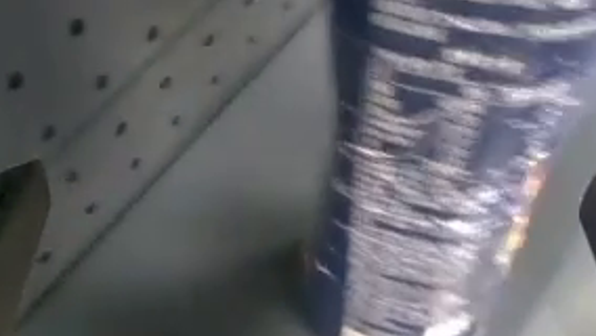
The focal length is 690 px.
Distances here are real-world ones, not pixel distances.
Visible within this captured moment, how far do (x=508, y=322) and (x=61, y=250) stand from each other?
0.536 ft

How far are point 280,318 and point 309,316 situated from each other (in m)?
0.011

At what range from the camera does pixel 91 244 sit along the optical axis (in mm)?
262

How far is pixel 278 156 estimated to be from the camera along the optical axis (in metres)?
0.287

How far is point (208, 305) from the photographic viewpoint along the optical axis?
249 millimetres

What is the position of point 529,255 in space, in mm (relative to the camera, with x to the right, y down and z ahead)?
(88, 33, 261)

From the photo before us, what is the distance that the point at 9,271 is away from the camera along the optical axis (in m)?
0.104

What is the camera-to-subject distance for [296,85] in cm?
30.7

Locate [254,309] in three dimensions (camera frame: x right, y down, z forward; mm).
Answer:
(-15, 52, 248)

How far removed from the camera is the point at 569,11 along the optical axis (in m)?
0.102

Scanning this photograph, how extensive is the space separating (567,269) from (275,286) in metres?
0.108

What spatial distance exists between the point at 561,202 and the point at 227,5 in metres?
0.150

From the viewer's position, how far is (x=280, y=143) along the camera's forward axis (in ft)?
0.951

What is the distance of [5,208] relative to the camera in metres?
0.105

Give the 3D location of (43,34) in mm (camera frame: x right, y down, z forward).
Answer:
(-71, -37, 195)

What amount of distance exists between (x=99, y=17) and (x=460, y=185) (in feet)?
0.423

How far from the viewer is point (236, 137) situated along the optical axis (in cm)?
29.3

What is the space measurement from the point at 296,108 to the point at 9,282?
0.673 feet
